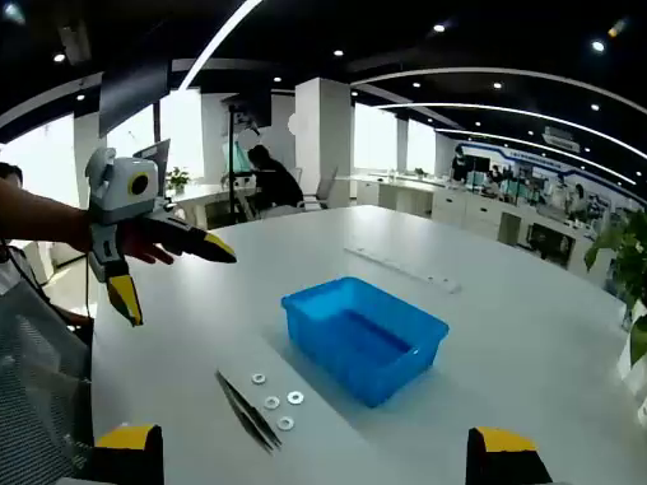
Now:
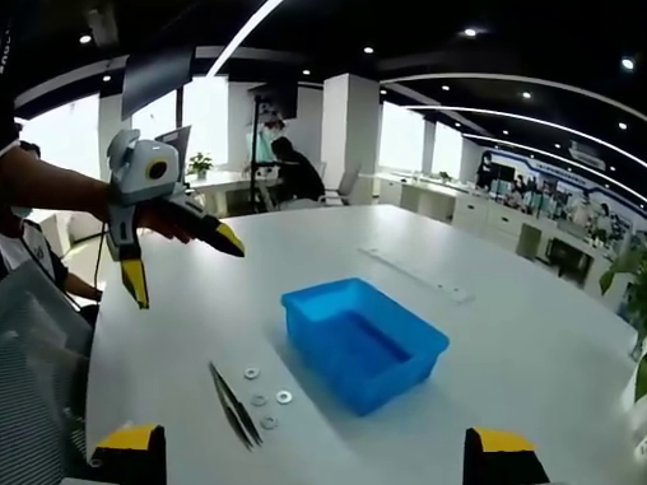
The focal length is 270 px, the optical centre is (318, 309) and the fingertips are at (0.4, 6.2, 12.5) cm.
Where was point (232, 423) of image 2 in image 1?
[248, 428]
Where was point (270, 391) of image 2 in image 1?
[281, 393]
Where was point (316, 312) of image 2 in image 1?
[317, 312]
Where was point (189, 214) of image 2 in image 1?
[173, 228]
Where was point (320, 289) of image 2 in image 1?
[318, 289]
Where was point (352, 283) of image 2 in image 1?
[347, 281]
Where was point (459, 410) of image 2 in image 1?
[463, 395]
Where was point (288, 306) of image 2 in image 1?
[289, 308]
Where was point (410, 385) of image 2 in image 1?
[415, 374]
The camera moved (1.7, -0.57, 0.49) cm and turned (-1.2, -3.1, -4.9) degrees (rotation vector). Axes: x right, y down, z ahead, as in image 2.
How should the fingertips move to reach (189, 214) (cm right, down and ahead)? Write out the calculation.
In image 1: (173, 228)
Lens distortion: too large to triangulate
Depth by eye: about 26.6 cm
Right of the camera: about -14.6 cm
Down from the camera: about -10.8 cm
Offset = (right, down, depth) - fingertips = (-14.6, -10.8, 26.6) - (0.4, 6.2, 12.5) = (-15.0, -17.0, 14.1) cm
Would the fingertips close on that exact spot? no
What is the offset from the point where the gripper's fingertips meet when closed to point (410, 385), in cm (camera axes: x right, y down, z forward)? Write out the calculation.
In image 1: (415, 374)
Lens distortion: small
With the camera's turn undone = (415, 374) rotated by (1.2, 3.1, 4.9) degrees = (425, 378)
Parallax in x = 425 - 410 = 15 px
Pixels from centre = 425 - 318 = 107 px
Depth = (focal length * move right - pixels from centre * move ahead) / parallax = (270 * 1.7 - 107 * 0.49) / 15 = (459 - 52.43) / 15 = 406.57 / 15 = 27.1 cm
Right of the camera: about 10.0 cm
Down from the camera: about 8.1 cm
Offset = (right, down, depth) - fingertips = (10.0, 8.1, 27.1) - (0.4, 6.2, 12.5) = (9.6, 1.9, 14.6) cm
Would the fingertips close on that exact spot? no
